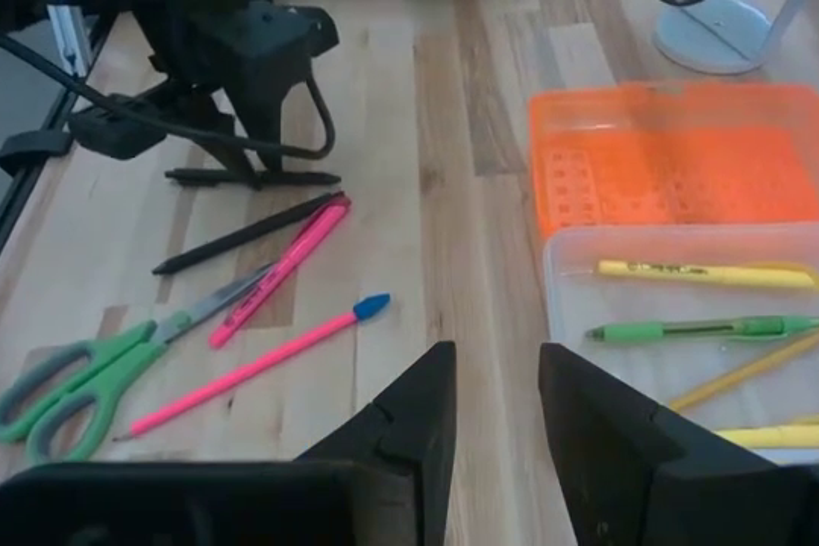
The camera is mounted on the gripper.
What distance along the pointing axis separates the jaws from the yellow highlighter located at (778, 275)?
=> 19 centimeters
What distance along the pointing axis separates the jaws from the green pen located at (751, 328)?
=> 17 centimeters
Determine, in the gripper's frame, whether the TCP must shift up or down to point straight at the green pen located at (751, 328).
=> down
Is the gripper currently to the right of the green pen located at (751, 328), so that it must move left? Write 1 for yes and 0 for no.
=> 0
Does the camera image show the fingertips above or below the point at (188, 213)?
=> below
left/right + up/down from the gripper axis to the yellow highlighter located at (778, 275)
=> right: 19 centimeters, then down: 5 centimeters
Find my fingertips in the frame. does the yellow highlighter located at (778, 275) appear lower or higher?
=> higher
